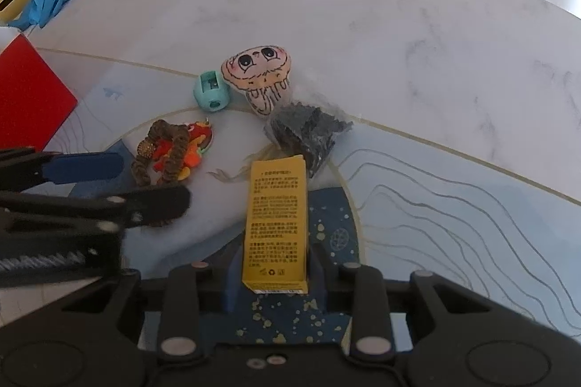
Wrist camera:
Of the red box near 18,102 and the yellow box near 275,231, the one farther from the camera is the red box.
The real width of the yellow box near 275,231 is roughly 2.7 centimeters.
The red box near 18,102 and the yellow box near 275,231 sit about 28.6 centimeters from each other.
